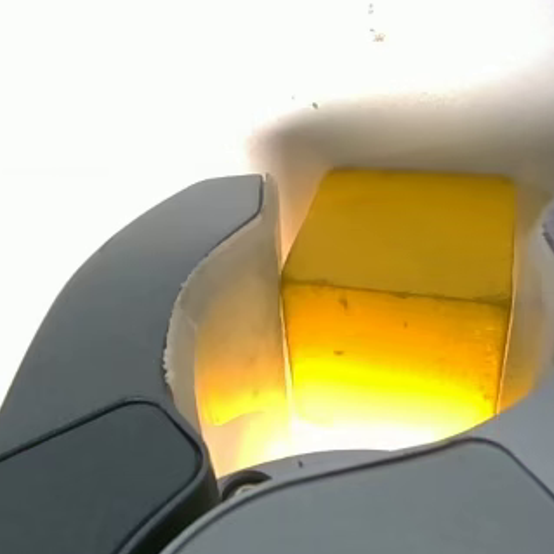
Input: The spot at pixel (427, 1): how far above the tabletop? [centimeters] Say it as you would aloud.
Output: Zero centimetres
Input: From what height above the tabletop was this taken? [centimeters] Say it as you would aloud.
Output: Thirteen centimetres
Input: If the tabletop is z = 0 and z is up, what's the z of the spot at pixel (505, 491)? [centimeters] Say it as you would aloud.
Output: Nine centimetres
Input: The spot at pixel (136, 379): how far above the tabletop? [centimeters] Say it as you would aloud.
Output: Eight centimetres
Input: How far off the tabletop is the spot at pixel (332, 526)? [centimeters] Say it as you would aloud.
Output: Ten centimetres
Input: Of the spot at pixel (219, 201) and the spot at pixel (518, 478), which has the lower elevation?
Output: The spot at pixel (219, 201)
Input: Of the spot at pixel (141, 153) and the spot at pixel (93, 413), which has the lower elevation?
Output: The spot at pixel (141, 153)
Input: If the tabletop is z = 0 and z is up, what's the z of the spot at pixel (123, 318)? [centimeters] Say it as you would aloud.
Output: Seven centimetres
